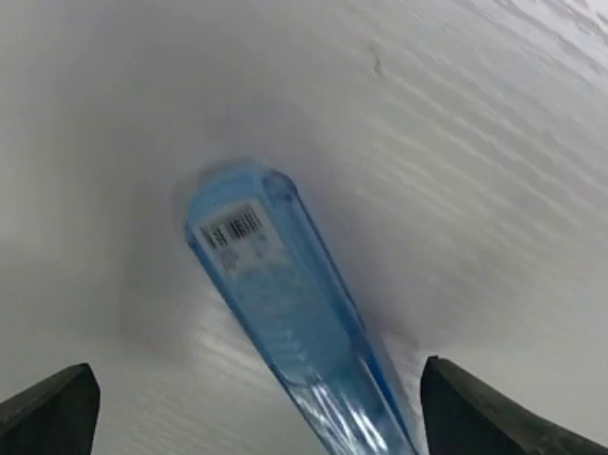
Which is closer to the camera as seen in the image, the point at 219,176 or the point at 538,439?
the point at 538,439

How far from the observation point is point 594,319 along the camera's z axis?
0.152 m

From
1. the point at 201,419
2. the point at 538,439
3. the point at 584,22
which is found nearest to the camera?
the point at 538,439

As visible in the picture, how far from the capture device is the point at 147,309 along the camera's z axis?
16.0cm

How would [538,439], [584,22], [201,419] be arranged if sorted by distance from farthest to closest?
1. [201,419]
2. [584,22]
3. [538,439]

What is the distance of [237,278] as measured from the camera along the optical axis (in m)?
0.142

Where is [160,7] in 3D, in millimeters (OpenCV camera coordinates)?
(-30, -46, 141)

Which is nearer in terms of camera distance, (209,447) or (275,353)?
(275,353)

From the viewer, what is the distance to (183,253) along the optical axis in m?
0.155

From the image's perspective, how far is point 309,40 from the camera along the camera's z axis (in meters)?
0.140

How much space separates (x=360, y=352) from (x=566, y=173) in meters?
0.059

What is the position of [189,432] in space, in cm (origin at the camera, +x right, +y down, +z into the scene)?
(-3.1, 5.5, 17.0)

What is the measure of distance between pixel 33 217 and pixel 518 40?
4.57 inches

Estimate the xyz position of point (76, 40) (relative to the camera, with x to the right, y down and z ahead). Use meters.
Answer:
(-0.050, -0.041, 0.144)

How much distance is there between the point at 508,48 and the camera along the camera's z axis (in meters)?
0.138

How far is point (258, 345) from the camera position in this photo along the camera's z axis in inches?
5.82

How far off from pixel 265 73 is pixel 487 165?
2.04 inches

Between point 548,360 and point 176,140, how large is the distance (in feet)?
0.334

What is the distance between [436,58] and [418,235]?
38mm

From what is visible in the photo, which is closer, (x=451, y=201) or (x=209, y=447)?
(x=451, y=201)

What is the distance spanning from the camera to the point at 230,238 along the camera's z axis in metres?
0.141

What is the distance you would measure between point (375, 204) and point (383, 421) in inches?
2.00

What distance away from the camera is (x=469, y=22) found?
13.7 centimetres
